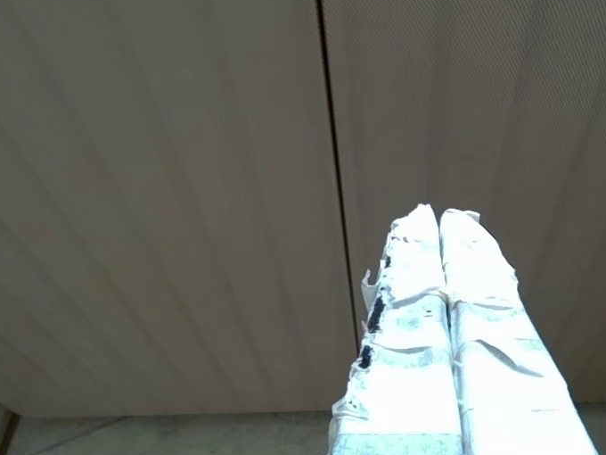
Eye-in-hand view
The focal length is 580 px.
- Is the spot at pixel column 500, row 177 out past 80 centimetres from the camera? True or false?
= false
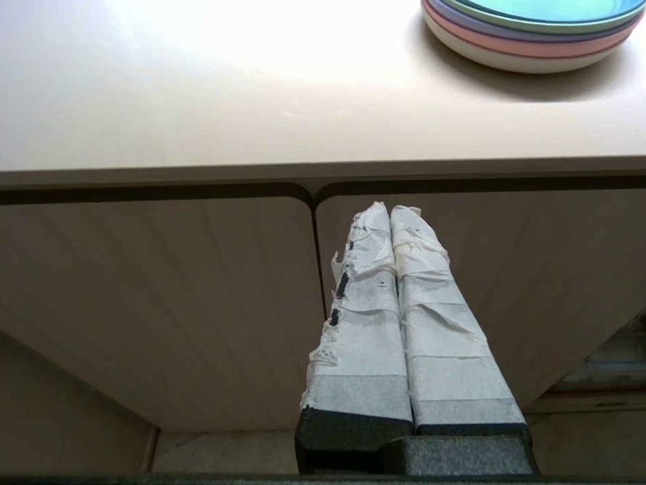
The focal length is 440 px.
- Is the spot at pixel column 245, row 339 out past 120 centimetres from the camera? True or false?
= false
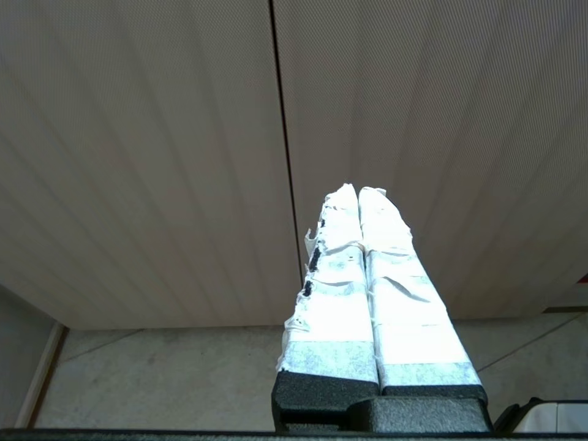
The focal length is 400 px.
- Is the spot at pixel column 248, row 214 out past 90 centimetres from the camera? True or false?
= false
